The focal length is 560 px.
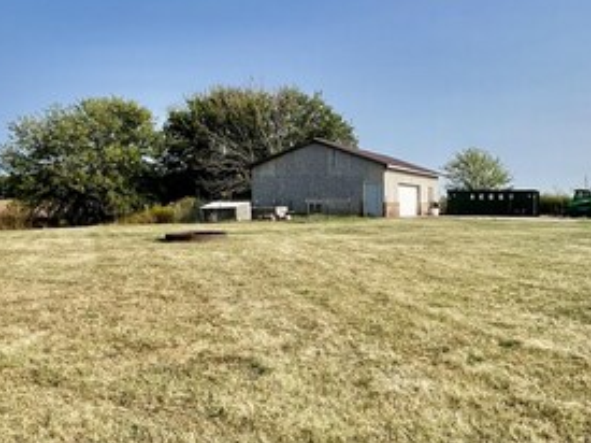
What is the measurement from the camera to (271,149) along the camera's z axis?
1592 inches

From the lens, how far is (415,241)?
1382 cm

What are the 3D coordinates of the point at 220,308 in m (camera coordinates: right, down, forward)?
(-0.79, 0.98, 6.34)

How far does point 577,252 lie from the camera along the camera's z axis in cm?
1068

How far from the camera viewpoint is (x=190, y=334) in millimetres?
5349

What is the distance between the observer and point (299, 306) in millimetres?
6363

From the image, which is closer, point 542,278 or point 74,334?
point 74,334

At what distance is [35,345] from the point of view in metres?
5.14

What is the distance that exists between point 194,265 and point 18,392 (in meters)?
5.58

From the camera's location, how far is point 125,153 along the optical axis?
101 feet

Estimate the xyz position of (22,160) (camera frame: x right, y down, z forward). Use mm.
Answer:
(-12802, -2875, 28592)

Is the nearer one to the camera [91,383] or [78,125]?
[91,383]

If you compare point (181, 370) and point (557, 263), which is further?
point (557, 263)

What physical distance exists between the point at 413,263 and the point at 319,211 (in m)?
20.7

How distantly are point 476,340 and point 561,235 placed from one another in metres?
11.8

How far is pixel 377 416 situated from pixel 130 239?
12.8 meters

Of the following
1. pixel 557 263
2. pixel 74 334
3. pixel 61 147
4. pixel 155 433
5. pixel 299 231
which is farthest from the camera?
pixel 61 147

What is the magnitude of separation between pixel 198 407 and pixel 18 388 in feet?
4.49

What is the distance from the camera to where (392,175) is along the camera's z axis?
30.0 m

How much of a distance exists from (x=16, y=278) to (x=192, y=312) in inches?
149

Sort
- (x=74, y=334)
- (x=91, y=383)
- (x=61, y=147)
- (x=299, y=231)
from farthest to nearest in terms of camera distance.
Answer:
(x=61, y=147), (x=299, y=231), (x=74, y=334), (x=91, y=383)

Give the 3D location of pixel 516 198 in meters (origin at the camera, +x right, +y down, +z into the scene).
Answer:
(13.90, -1.35, 33.29)

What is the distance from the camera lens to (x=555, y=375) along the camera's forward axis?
3876 millimetres
